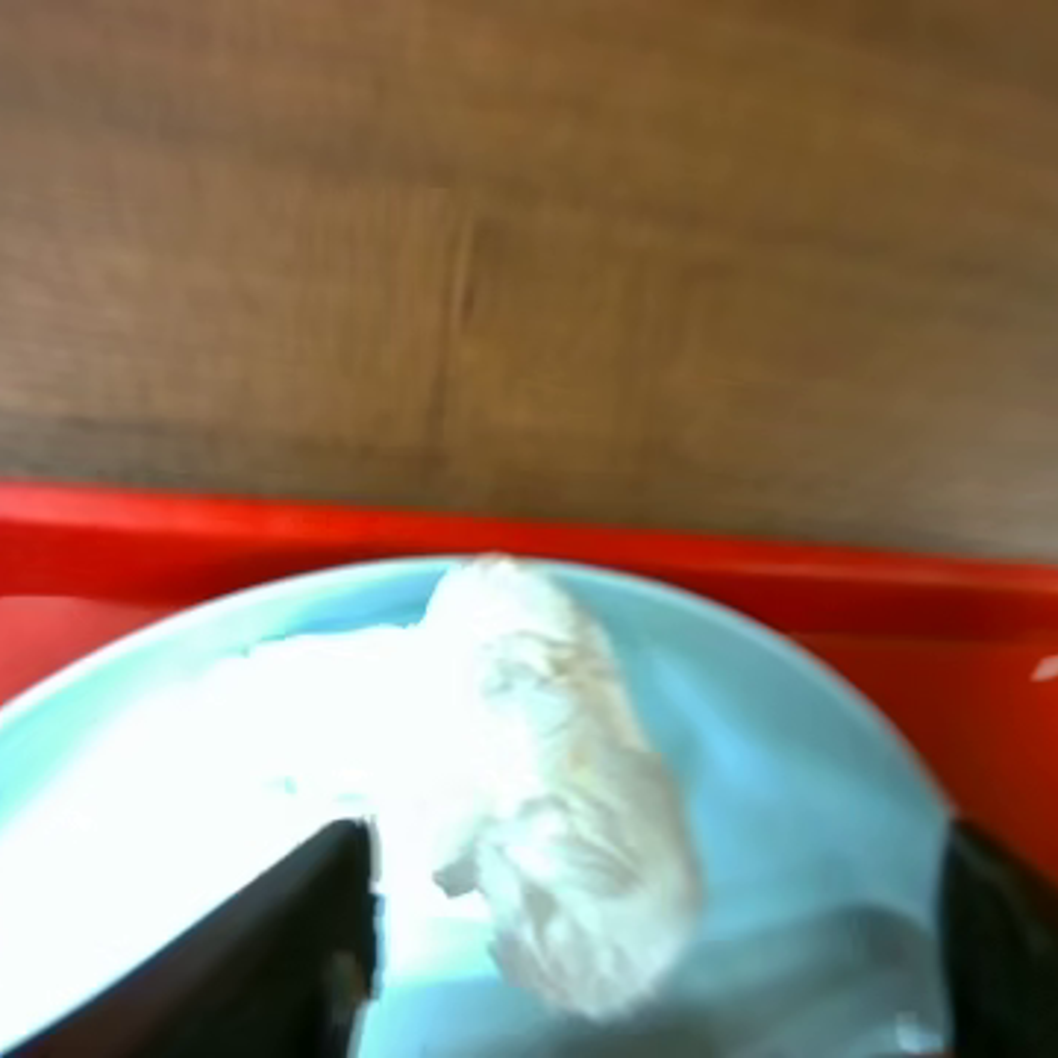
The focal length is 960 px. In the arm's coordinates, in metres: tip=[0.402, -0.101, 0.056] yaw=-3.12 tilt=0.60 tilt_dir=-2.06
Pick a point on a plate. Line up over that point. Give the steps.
Plate: at (815, 800)
Going straight down, the gripper lands at: (640, 858)
Offset right in the picture ≈ 0.041 m
Offset up in the picture ≈ -0.005 m (measured parallel to the ground, though from here the point appears above the landing spot)
Picture right, in the arm's axes = (cos(yaw), sin(yaw)) = (cos(-3.12), sin(-3.12)) = (-1.000, -0.022)
Picture up, in the arm's axes = (-sin(yaw), cos(yaw)) = (0.022, -1.000)
Move = offset right × picture right + offset up × picture up = 0.041 × (-1.000, -0.022) + (-0.005) × (0.022, -1.000) = (-0.041, 0.004) m
Goal = tip + move = (0.402, -0.101) + (-0.041, 0.004) = (0.361, -0.097) m
Distance to move = √((-0.041)² + 0.004²) = 0.041 m
Lined up before the move (within 0.02 m)? 0.041 ≥ 0.02, so no
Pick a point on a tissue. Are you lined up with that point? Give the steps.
Tissue: at (562, 771)
Going straight down, the gripper lands at: (640, 858)
Offset right in the picture ≈ -0.007 m
Offset up in the picture ≈ 0.008 m
Picture right, in the arm's axes = (cos(yaw), sin(yaw)) = (cos(-3.12), sin(-3.12)) = (-1.000, -0.022)
Picture up, in the arm's axes = (-sin(yaw), cos(yaw)) = (0.022, -1.000)
Move = offset right × picture right + offset up × picture up = -0.007 × (-1.000, -0.022) + 0.008 × (0.022, -1.000) = (0.007, -0.008) m
Goal = tip + move = (0.402, -0.101) + (0.007, -0.008) = (0.409, -0.109) m
Distance to move = √(0.007² + (-0.008)²) = 0.011 m
Lined up (within 0.02 m)? 0.011 < 0.02, so yes
